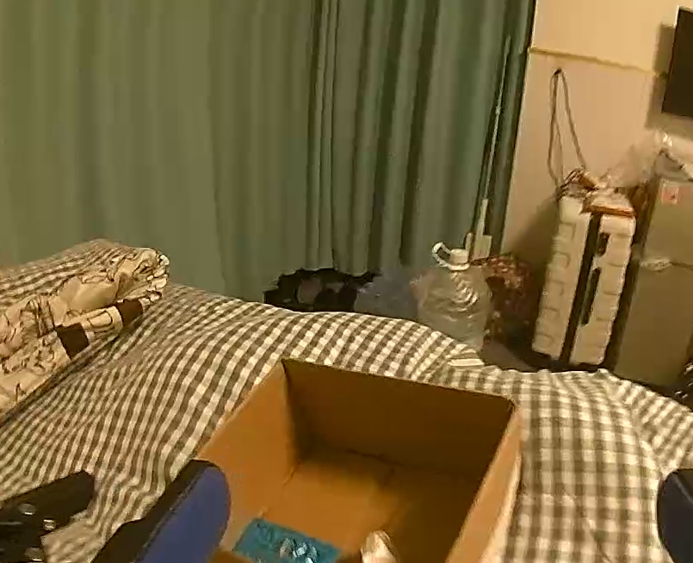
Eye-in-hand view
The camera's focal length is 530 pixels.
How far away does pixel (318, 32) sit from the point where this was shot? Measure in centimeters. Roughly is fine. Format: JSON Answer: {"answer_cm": 215}
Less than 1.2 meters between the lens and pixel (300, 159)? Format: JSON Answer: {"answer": false}
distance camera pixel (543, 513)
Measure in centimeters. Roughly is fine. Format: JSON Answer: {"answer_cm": 38}
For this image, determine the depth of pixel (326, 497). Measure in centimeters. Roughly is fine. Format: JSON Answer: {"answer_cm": 45}
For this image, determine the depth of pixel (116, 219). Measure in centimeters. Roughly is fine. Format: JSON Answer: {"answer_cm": 138}
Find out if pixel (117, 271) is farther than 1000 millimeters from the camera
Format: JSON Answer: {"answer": false}
